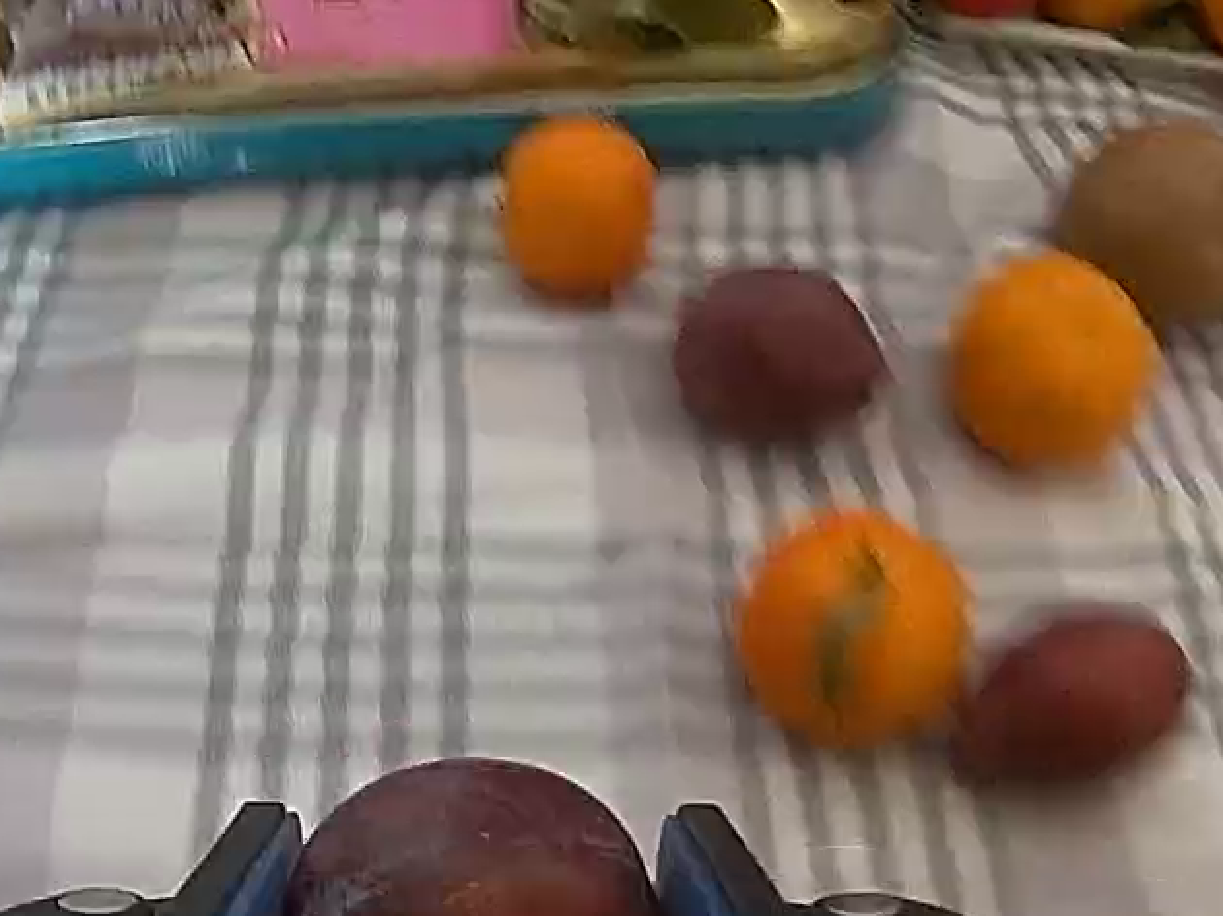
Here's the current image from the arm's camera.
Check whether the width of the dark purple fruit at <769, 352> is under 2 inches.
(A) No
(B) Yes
(B)
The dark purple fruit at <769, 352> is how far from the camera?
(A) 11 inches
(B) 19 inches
(A)
